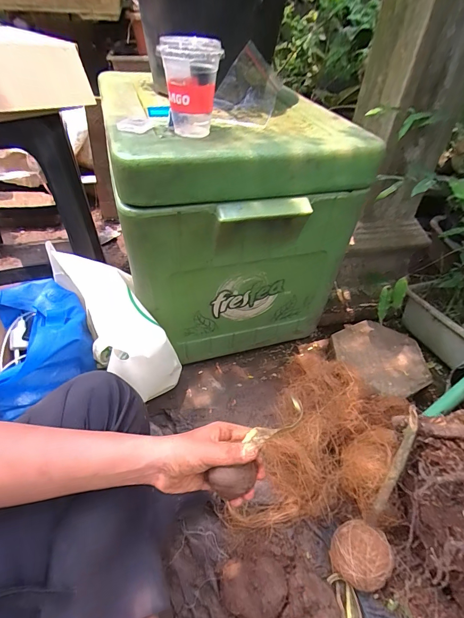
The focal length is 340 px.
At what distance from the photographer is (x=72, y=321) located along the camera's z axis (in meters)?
0.63

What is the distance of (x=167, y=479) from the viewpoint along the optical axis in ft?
1.25

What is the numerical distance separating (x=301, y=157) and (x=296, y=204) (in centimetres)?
6.9

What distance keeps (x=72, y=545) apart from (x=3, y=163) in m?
1.24

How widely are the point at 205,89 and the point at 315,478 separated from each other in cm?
61.1

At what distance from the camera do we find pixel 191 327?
707 mm

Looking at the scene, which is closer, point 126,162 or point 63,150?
point 126,162

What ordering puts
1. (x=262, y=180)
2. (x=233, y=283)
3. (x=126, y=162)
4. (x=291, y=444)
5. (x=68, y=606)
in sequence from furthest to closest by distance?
(x=233, y=283)
(x=291, y=444)
(x=262, y=180)
(x=126, y=162)
(x=68, y=606)

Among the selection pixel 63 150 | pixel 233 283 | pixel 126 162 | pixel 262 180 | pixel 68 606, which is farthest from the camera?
pixel 63 150

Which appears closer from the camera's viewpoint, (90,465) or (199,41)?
(90,465)

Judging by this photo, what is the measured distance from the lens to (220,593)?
20.12 inches

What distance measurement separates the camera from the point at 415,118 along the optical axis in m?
0.57

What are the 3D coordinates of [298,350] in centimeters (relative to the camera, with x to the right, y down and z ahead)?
(16.7, 10.4, 85.0)

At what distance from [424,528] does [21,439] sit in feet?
1.80

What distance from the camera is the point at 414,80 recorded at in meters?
0.64

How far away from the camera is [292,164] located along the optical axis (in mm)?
512

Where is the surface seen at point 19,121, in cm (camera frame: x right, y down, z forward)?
(-37.3, -32.9, 59.6)

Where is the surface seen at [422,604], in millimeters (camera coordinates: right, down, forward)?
(282, 437, 502)

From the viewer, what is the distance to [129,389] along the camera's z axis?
0.48m

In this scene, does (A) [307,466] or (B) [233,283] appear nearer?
(A) [307,466]

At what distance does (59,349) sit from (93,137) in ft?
2.59

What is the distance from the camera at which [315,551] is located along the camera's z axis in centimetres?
55.3

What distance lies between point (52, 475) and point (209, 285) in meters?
0.39
